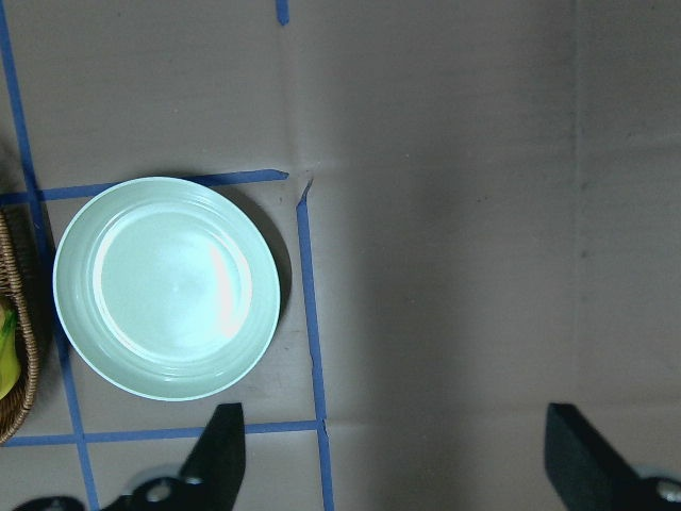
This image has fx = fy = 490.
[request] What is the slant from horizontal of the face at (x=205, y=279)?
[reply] 0 deg
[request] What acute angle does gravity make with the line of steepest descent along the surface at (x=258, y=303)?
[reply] 67 deg
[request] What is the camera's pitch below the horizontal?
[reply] 81 deg
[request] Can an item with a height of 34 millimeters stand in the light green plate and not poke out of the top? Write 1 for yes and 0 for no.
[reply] 0
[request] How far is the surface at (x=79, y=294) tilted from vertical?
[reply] 54 deg
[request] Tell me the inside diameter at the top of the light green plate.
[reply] 187 millimeters
